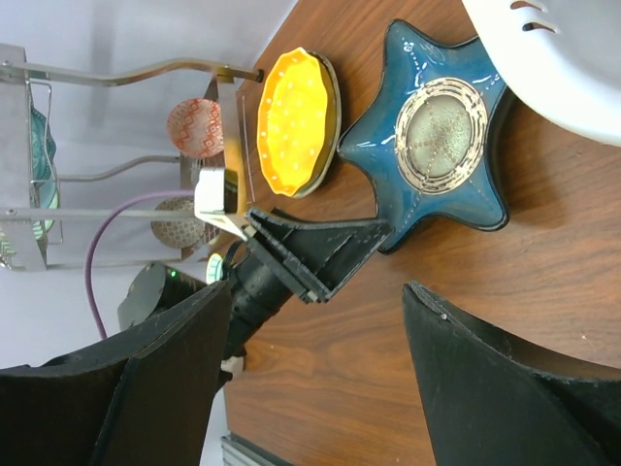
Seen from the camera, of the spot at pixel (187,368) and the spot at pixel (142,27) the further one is the spot at pixel (142,27).
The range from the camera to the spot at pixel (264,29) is 24.5 inches.
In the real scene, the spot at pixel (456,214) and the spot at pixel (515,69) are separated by 6.7 inches, point to point.
